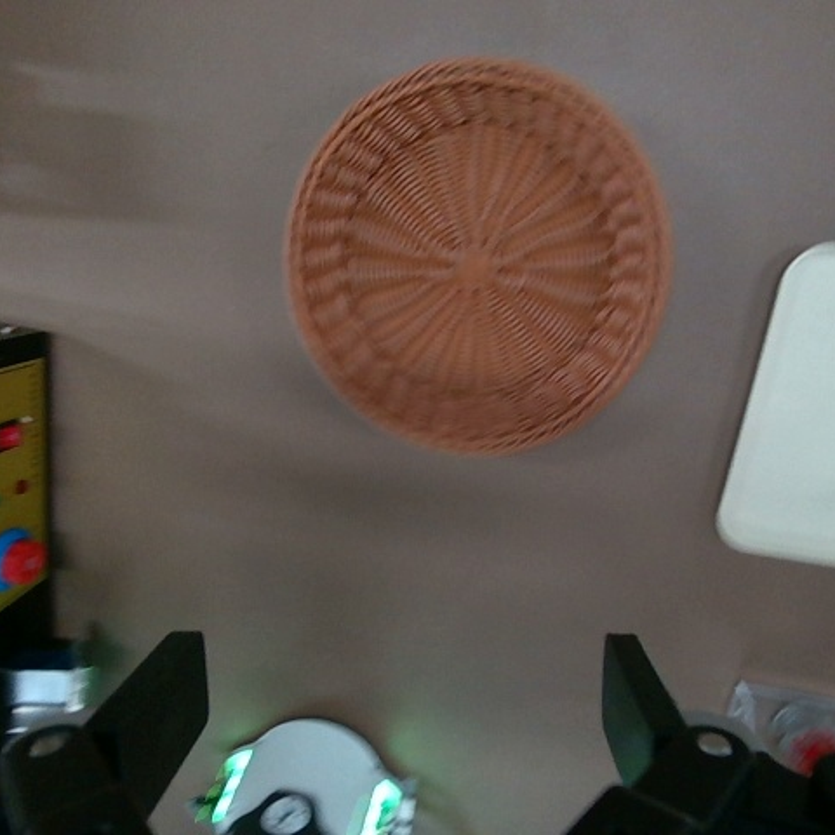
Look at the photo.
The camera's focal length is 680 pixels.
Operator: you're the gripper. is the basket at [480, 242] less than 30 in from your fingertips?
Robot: yep
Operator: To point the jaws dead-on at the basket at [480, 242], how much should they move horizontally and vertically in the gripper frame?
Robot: right 1.2 in and up 5.3 in
